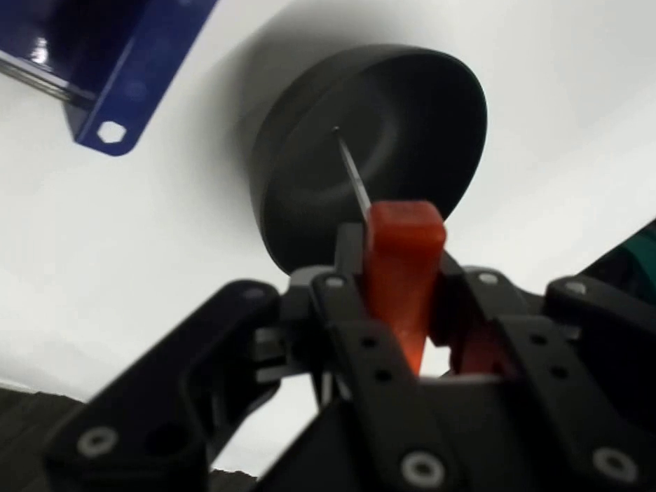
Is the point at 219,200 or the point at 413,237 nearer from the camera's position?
the point at 413,237

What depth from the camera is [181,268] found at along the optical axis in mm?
353

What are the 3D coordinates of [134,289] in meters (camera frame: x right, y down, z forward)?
(-0.133, 0.030, 0.348)

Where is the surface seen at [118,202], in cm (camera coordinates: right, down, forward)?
(-12.8, -2.7, 31.0)

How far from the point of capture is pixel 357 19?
0.988 feet

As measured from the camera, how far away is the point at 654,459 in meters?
0.075

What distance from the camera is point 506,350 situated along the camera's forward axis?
0.324 ft

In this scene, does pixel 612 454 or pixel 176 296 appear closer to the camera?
pixel 612 454

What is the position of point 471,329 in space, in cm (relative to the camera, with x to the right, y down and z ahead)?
(3.3, 1.9, 12.0)

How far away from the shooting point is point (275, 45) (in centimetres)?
29.4

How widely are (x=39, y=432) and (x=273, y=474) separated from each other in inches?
66.38

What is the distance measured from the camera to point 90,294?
33.7 centimetres

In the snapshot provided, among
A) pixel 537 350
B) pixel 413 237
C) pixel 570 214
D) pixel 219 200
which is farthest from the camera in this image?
pixel 570 214

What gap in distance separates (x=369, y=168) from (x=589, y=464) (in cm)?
29.5

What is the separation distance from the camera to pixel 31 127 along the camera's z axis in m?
0.272

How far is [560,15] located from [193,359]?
0.354 m

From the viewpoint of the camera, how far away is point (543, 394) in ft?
0.278

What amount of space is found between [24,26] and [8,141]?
2.64 inches

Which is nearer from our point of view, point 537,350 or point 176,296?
point 537,350

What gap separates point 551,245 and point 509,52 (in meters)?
0.199

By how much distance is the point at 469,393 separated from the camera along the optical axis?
0.313 ft

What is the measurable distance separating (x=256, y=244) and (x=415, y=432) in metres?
0.303

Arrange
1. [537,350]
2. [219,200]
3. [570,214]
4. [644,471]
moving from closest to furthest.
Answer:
[644,471], [537,350], [219,200], [570,214]
